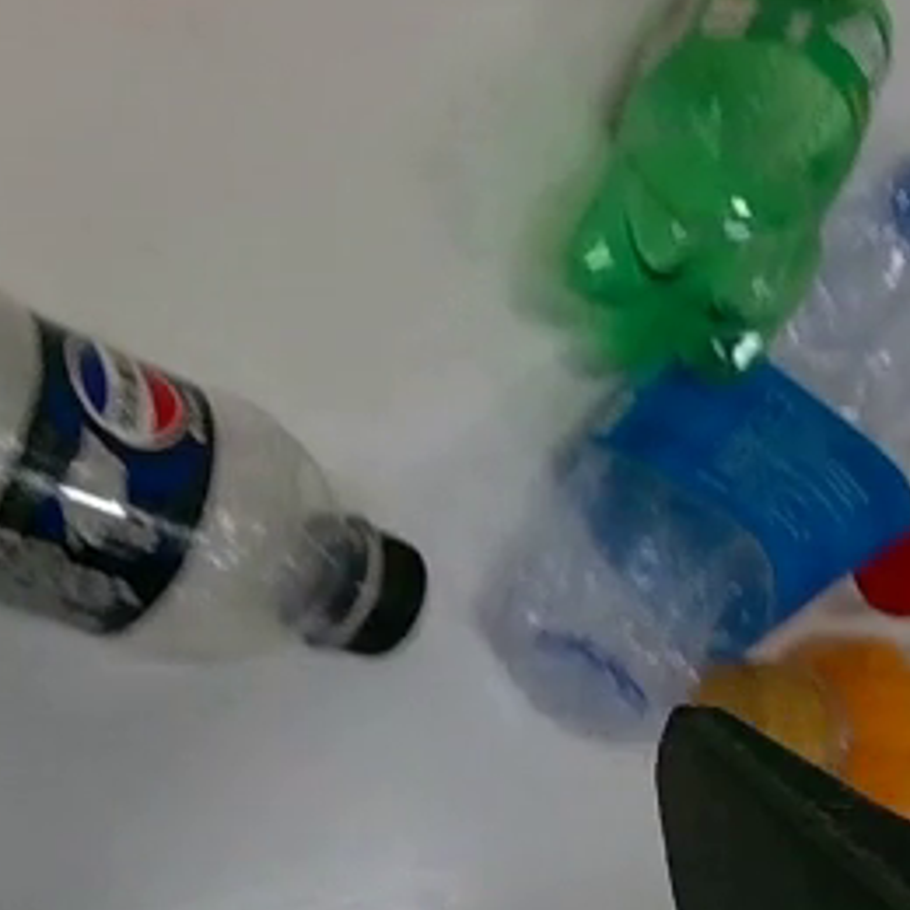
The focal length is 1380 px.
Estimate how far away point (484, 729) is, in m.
0.359
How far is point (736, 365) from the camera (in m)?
0.338
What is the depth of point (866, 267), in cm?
42.0
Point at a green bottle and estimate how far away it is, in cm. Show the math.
Pixel: (729, 134)
Opposite edges: (618, 92), (847, 178)
Size in pixels = √((847 - 618)² + (178 - 92)²) = 245 px
Actual size ≈ 6.1 cm
Distance from the camera = focal length · actual size / size in pixels = 1380 · 6.1 / 245 = 34.4 cm
